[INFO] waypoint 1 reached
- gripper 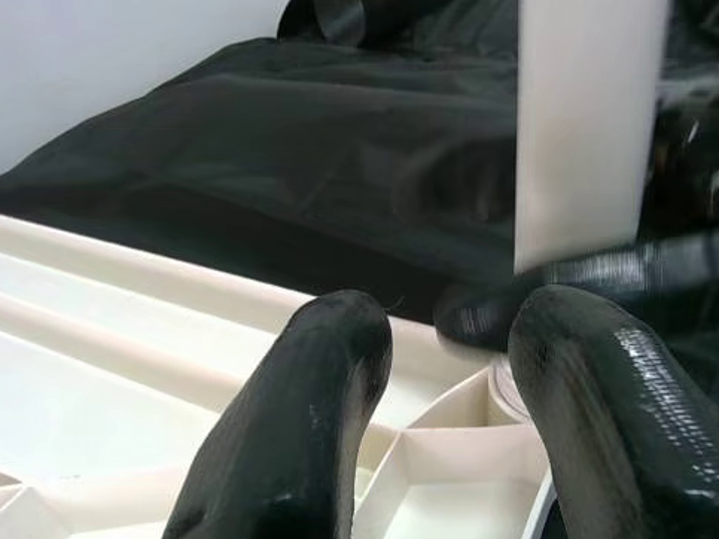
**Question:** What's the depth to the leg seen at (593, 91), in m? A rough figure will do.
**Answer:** 0.16 m

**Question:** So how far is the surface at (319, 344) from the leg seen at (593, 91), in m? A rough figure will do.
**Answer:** 0.12 m

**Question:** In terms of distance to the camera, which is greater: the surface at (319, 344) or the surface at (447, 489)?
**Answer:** the surface at (447, 489)

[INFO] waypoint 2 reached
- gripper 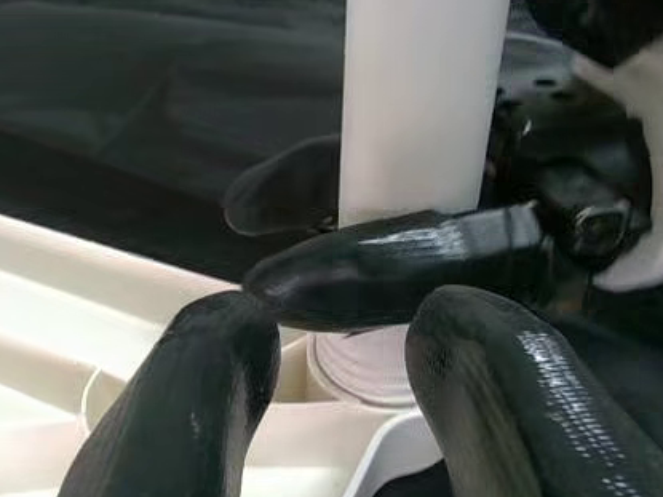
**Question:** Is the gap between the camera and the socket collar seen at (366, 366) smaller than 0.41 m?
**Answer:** yes

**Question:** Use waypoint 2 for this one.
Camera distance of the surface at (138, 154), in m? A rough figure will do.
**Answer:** 0.35 m

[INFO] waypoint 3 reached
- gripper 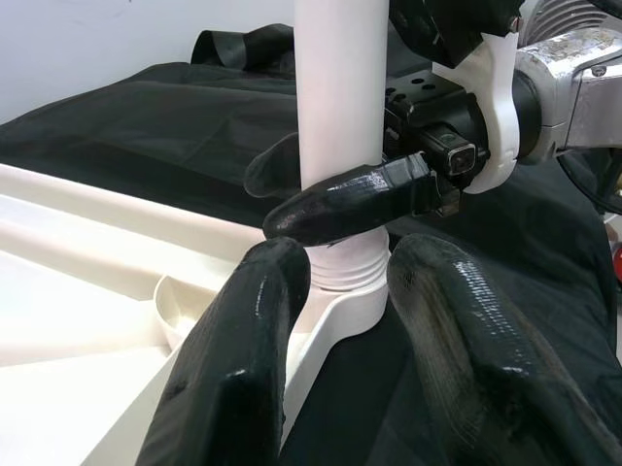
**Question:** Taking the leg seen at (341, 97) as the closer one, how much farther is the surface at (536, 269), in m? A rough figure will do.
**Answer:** 0.10 m

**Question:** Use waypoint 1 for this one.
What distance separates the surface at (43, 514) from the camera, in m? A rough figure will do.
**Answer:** 0.21 m

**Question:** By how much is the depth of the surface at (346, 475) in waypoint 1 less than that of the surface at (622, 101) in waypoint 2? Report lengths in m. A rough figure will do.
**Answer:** 0.11 m

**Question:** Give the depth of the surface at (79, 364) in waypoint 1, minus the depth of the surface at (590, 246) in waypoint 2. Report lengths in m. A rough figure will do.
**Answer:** 0.11 m

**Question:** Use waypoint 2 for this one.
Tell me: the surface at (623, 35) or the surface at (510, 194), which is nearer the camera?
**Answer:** the surface at (623, 35)

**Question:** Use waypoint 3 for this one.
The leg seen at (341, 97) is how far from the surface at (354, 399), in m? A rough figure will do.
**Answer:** 0.14 m

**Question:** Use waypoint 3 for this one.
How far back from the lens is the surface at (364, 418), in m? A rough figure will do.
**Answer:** 0.19 m

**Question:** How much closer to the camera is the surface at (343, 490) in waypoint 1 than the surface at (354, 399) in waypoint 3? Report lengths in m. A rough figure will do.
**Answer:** 0.13 m

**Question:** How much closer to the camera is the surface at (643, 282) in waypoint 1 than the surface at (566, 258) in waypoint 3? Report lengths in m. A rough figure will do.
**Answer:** 0.11 m

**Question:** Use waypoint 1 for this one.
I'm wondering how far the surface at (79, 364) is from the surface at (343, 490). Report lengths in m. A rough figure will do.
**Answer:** 0.25 m

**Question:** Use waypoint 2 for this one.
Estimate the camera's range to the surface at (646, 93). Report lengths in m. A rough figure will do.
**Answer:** 0.17 m

